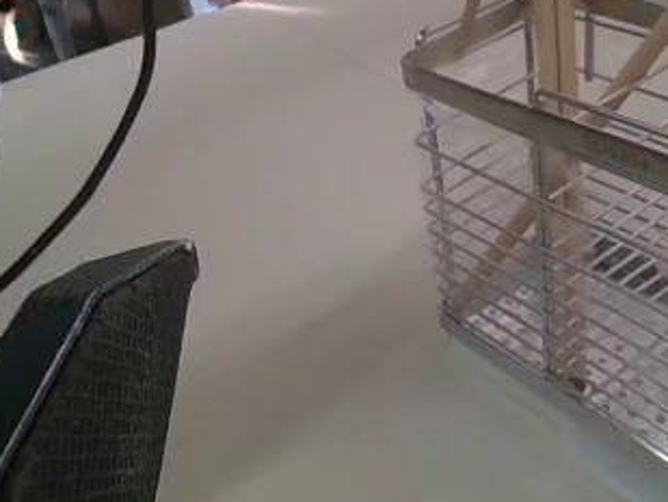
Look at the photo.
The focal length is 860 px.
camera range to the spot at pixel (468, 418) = 34.5 cm
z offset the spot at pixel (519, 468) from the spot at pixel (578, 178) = 4.4 cm
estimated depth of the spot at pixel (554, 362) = 33.6 cm
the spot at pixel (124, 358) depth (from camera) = 8.0 cm
